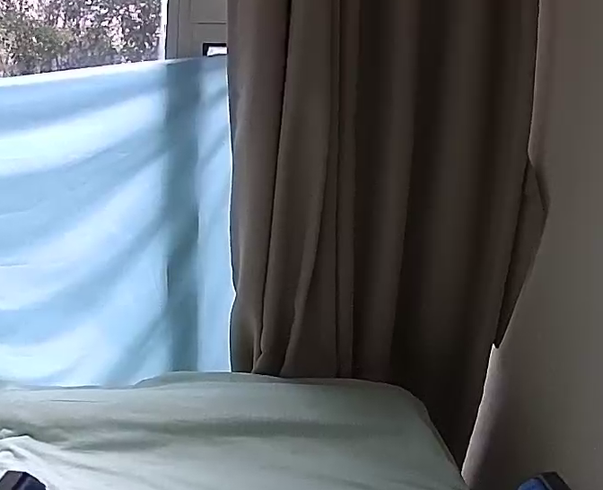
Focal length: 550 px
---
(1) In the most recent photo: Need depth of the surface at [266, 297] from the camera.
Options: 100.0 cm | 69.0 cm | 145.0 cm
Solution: 100.0 cm
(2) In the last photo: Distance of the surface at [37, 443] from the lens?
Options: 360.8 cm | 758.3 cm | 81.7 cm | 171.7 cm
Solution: 81.7 cm
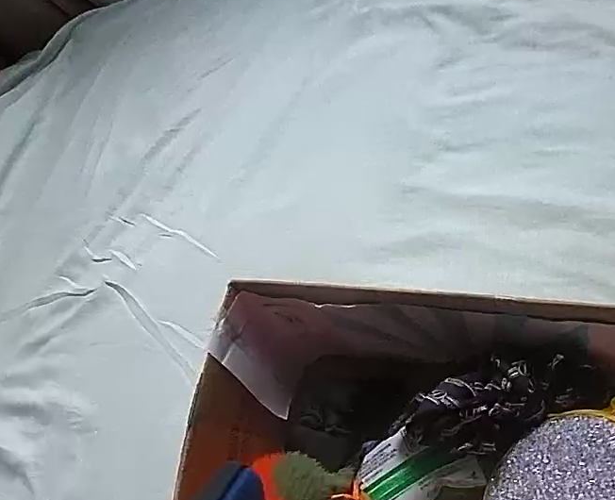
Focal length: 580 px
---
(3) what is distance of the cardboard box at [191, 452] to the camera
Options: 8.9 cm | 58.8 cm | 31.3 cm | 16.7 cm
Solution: 31.3 cm
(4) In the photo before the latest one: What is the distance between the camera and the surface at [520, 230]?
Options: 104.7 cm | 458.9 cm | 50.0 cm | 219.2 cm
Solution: 104.7 cm
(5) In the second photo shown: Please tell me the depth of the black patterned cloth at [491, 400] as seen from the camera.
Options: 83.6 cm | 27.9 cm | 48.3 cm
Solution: 27.9 cm
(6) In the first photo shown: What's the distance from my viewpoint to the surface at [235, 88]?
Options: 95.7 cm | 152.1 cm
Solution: 95.7 cm
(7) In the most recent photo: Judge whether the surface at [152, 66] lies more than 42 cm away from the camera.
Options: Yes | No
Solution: Yes
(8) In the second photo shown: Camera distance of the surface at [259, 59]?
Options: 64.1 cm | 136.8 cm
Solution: 64.1 cm
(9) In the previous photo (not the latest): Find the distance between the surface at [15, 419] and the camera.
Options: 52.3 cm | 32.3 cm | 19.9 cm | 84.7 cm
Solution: 84.7 cm
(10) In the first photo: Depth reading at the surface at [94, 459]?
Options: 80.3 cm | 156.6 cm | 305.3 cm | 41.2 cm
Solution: 80.3 cm
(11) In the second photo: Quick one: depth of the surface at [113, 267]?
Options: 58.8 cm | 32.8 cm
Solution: 58.8 cm
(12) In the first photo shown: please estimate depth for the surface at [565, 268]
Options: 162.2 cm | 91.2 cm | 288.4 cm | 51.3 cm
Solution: 91.2 cm
